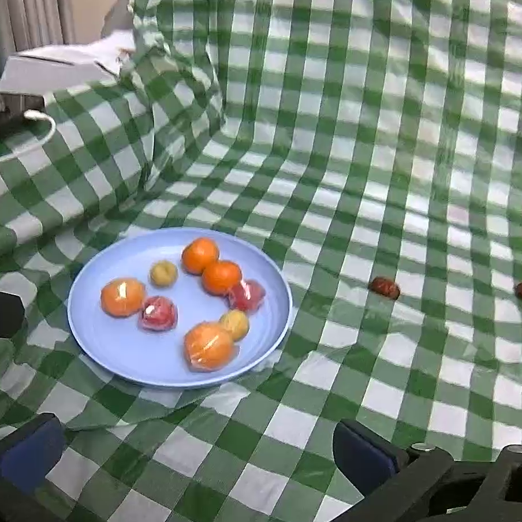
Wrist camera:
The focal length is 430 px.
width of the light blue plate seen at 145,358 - 196 millimetres
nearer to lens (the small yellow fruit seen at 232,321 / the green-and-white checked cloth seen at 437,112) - the small yellow fruit
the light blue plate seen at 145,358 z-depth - 358 millimetres
